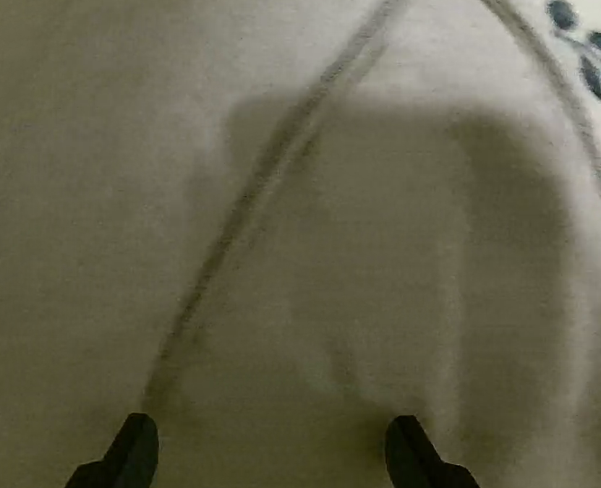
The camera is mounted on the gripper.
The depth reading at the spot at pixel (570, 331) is 122mm.
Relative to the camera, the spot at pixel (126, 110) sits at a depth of 132mm.
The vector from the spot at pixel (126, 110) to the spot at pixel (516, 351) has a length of 142mm.
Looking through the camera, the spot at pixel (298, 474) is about 118mm away.
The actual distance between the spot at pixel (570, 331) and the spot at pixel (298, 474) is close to 96mm.
